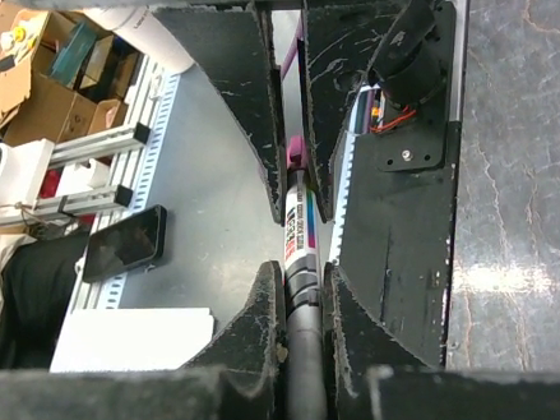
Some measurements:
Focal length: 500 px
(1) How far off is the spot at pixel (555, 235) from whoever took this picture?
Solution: 39.0 cm
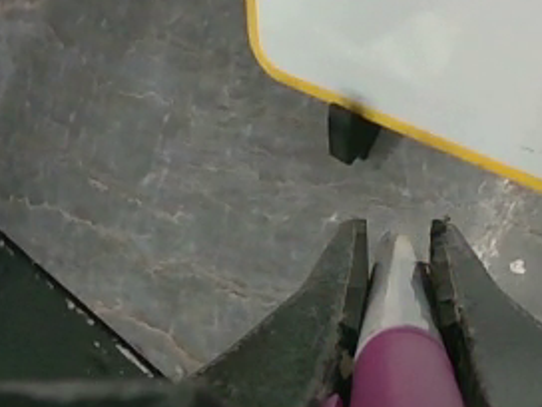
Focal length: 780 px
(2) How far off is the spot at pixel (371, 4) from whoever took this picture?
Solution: 32.9 cm
